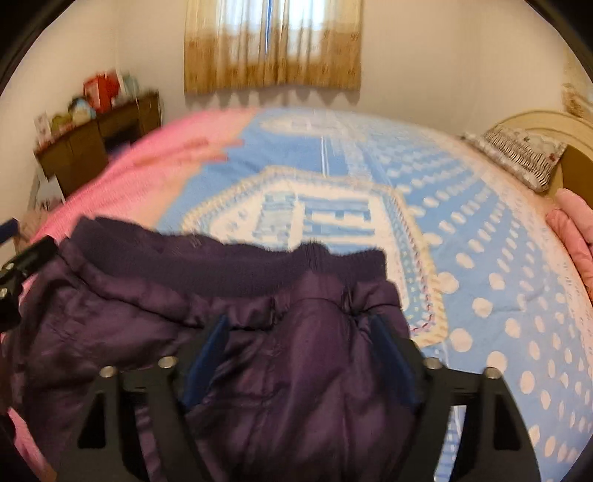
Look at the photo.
estimated depth of the spot at <302, 155> - 47 cm.
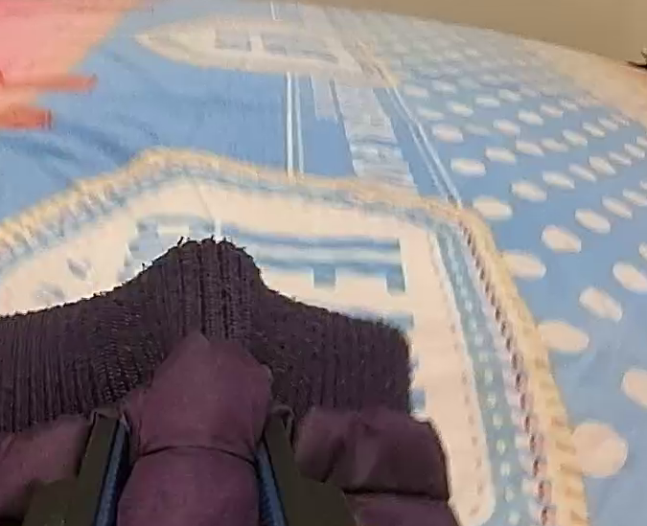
estimated depth of the spot at <430, 252> - 36 cm.
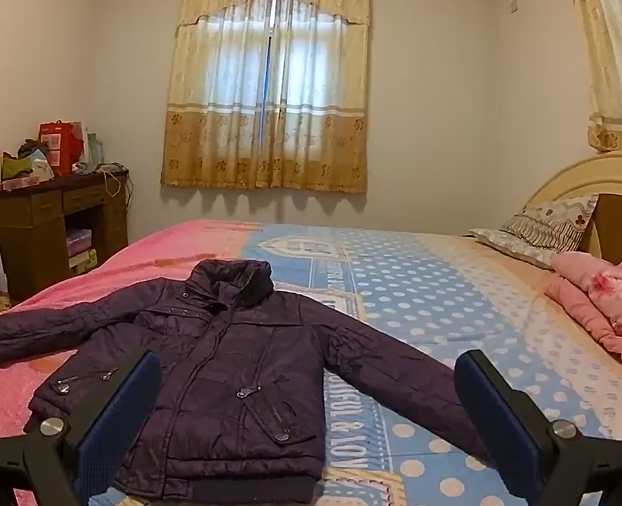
estimated depth of the spot at <266, 46> - 219 cm.
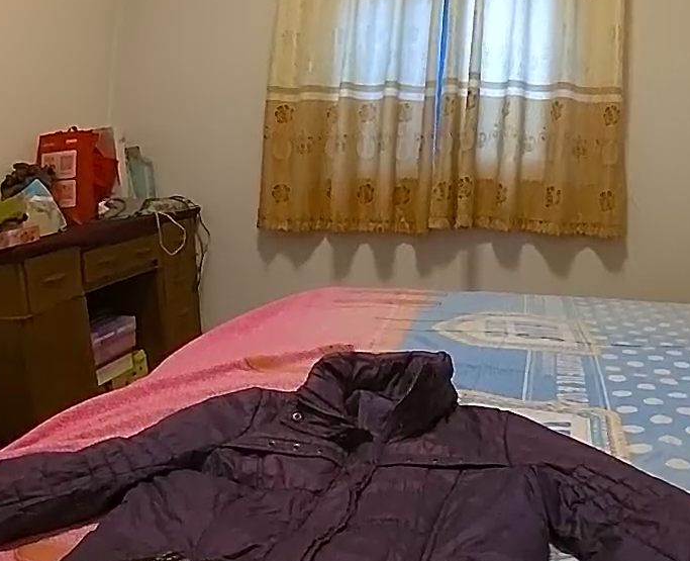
estimated depth of the spot at <307, 247> - 265 cm.
